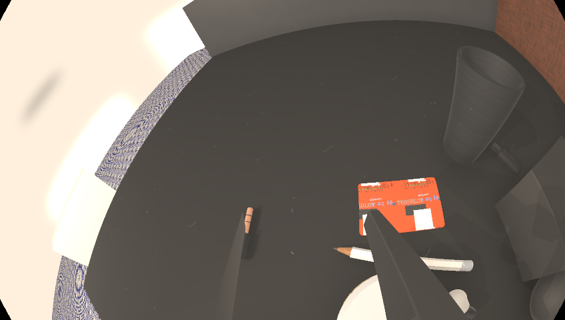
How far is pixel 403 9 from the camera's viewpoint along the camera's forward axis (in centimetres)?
38.2

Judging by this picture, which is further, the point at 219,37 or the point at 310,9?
the point at 219,37

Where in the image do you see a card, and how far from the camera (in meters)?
(403, 204), 0.159 meters

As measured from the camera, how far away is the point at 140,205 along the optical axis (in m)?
0.293

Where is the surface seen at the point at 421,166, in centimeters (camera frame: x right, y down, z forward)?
(14.9, 0.7, 17.3)

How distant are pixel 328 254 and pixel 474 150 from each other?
179 mm

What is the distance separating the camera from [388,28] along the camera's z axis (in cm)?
39.2

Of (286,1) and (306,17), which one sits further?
(306,17)

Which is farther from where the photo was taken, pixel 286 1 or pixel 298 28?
pixel 298 28

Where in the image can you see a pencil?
[429, 261]

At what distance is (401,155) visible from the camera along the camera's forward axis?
19.0 centimetres

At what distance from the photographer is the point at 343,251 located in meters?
0.150

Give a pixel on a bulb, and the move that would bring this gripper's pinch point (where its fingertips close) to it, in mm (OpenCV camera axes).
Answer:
[456,295], offset (120, 72, -19)

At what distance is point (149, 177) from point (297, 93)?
32.9 cm

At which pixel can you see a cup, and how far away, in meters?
(480, 102), 0.093 meters

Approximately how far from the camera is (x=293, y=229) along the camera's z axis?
0.609 feet

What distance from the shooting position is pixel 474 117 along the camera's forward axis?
106mm

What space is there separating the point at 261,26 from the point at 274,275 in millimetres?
687

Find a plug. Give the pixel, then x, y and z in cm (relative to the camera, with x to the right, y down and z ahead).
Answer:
(246, 234), at (-3.7, 7.6, 18.9)

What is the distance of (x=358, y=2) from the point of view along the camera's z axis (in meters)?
0.415

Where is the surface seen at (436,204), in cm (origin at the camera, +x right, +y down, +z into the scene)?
(14.8, 4.3, 14.5)

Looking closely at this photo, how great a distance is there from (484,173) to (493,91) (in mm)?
112
